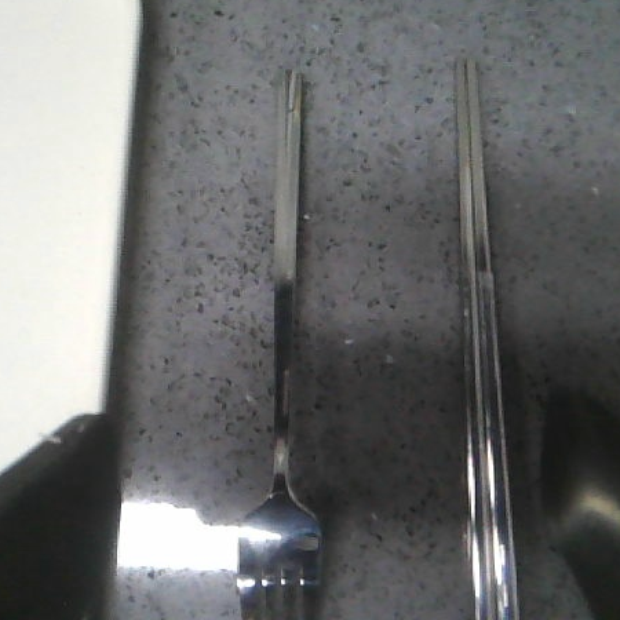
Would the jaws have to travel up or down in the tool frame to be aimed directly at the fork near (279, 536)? down
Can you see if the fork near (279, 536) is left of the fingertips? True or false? true
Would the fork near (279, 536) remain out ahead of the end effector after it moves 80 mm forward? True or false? false
